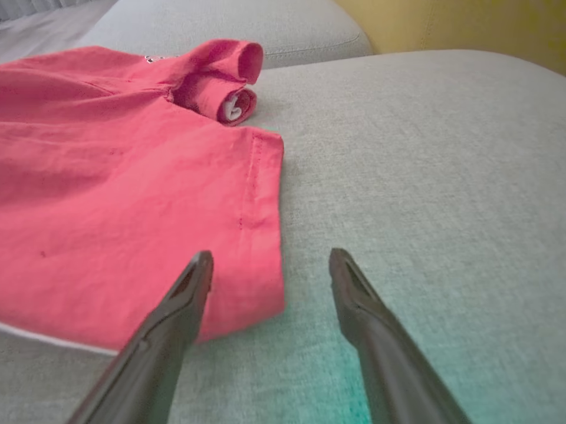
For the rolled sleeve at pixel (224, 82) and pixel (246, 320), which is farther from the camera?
The rolled sleeve at pixel (224, 82).

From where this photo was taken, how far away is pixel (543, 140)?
19.9 centimeters.

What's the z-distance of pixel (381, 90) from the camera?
25.5 centimeters.

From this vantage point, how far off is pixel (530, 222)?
14.9 centimeters.

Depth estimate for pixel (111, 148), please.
17.5 centimeters.

